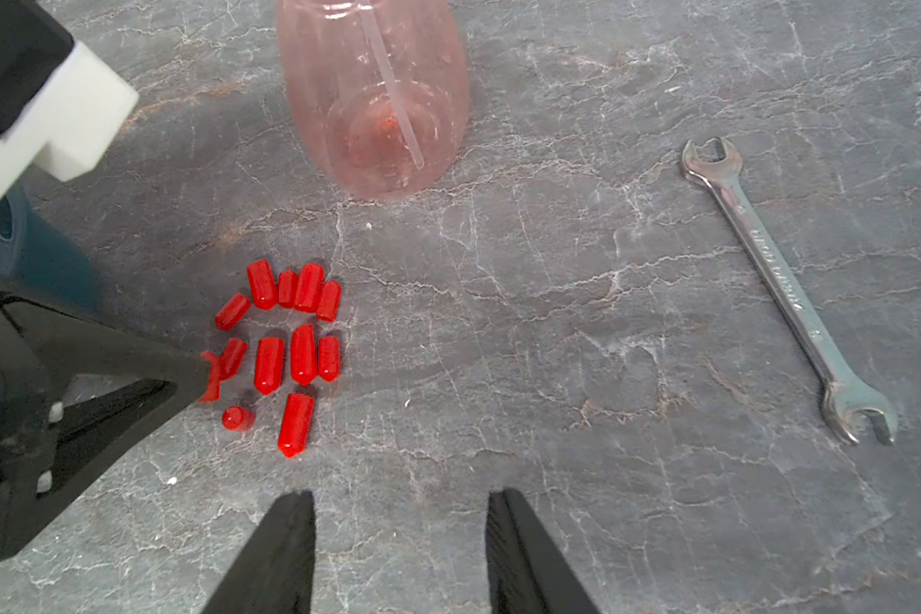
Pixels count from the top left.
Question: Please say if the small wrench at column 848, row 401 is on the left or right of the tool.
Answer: Right

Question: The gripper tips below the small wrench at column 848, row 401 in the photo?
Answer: Yes

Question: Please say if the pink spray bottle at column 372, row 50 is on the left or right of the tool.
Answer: Left

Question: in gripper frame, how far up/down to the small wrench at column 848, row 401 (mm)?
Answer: Down: 48 mm

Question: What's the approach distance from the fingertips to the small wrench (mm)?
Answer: 86 mm

